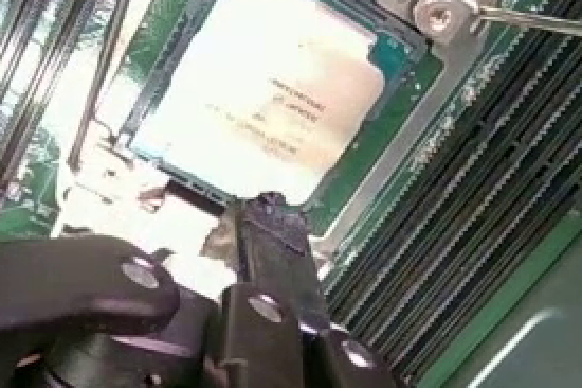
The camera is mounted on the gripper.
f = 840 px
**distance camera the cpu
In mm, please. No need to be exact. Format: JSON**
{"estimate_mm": 190}

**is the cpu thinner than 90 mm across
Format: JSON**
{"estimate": true}

